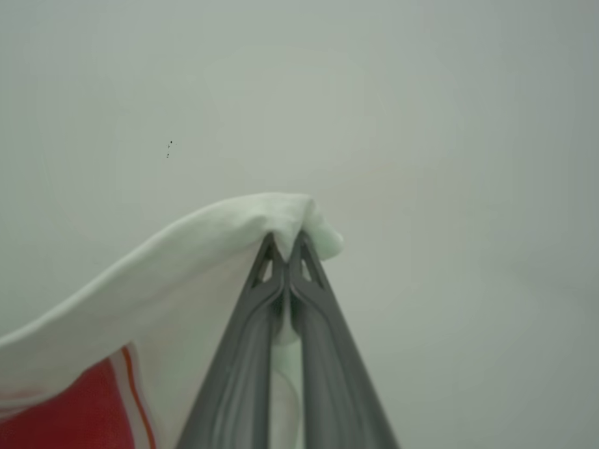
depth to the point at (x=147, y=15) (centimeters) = 61.7
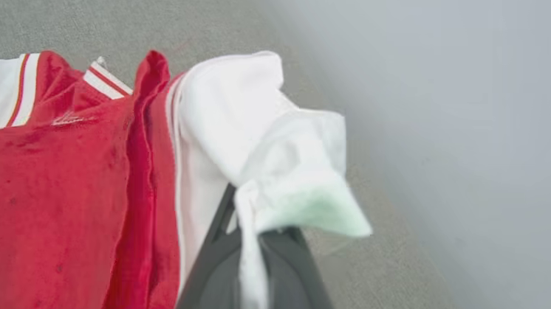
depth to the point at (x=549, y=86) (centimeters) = 40.8
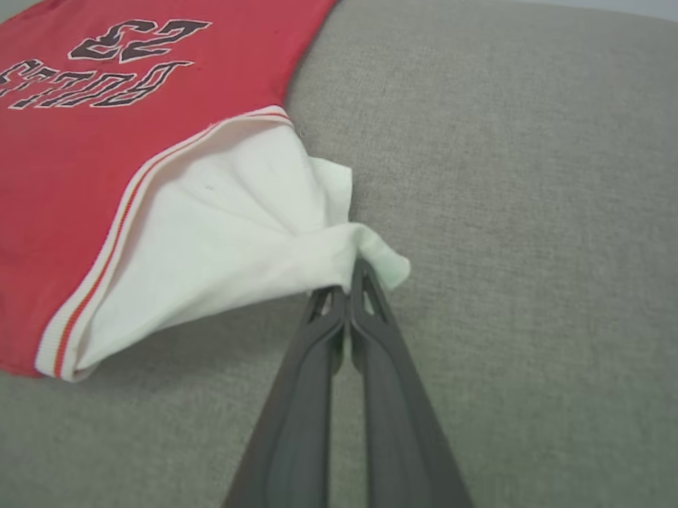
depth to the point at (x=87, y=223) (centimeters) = 16.6
